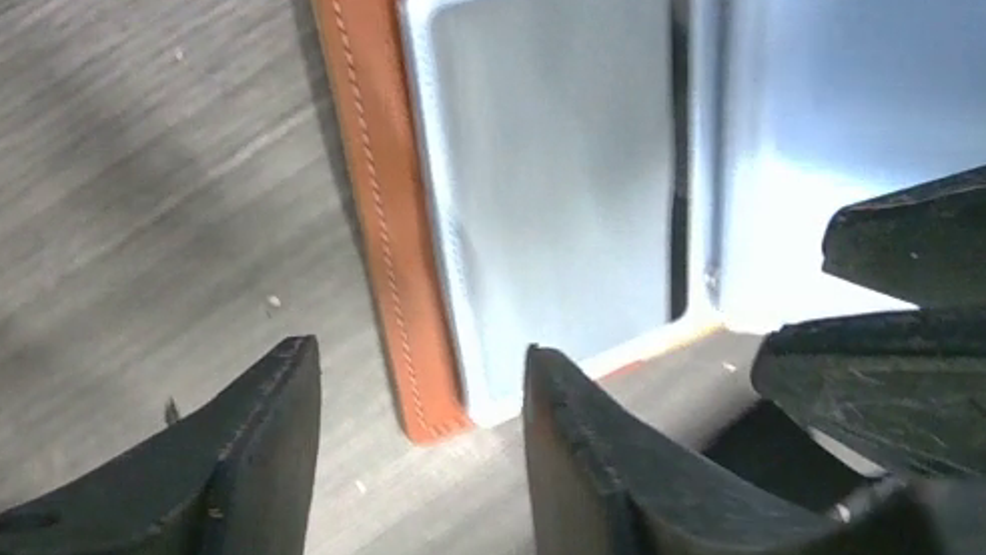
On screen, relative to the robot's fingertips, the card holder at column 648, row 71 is higher.
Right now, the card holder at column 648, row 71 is 70 millimetres from the gripper tips.
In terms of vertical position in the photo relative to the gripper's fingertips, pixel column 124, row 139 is further up.
